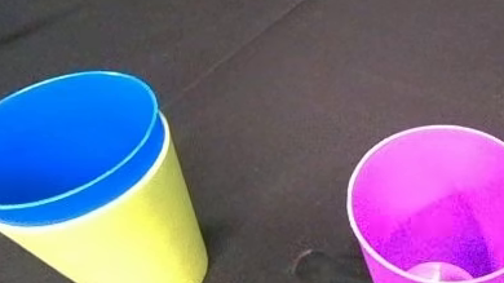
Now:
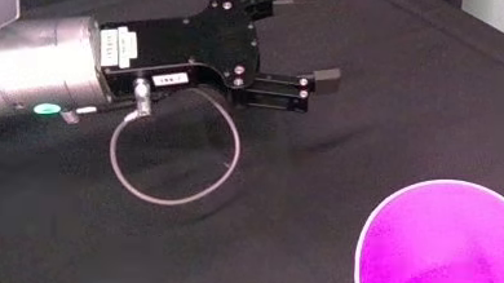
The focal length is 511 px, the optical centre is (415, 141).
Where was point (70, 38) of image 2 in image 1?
out of view
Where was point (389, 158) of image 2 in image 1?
[102, 30]
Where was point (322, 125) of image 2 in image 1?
[13, 19]
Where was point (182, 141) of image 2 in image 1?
out of view
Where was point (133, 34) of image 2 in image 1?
out of view
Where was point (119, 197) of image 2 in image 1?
out of view
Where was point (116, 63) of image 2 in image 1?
out of view
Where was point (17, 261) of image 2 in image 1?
out of view
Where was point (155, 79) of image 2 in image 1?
out of view
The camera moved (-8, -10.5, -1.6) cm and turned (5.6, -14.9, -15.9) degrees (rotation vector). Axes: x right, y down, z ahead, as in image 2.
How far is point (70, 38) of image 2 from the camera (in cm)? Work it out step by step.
Same point in image 1: out of view, so can't triangulate
Estimated depth ≈ 30.8 cm
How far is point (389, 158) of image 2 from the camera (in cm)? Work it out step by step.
Same point in image 1: (102, 30)
Lens distortion: small
With the camera's turn undone = (102, 30) rotated by (-5.6, 14.9, 15.9) degrees = (295, 35)
Shift in y = 35 − 158 = -123 px
Pixels from centre = 35 − 141 = -106 px
Depth = (focal length × move down − pixels from centre × move ahead) / shift = (511 × (-10.5) − (-106) × (-1.6)) / (-123) = (-5365.5 − 169.6) / (-123) = -5535.1 / (-123) = 45.0 cm
